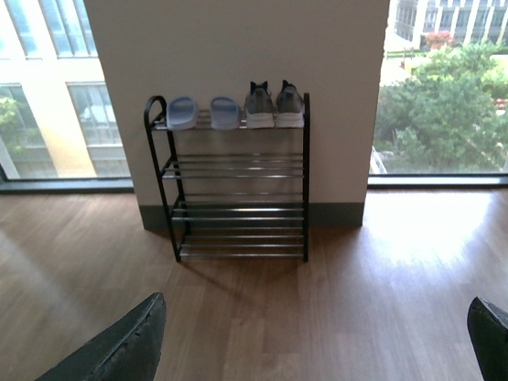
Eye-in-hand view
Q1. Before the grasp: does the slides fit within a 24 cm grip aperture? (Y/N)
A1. Y

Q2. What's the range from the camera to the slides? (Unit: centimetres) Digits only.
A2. 119.3

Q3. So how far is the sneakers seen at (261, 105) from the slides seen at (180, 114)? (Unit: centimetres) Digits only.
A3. 26.7

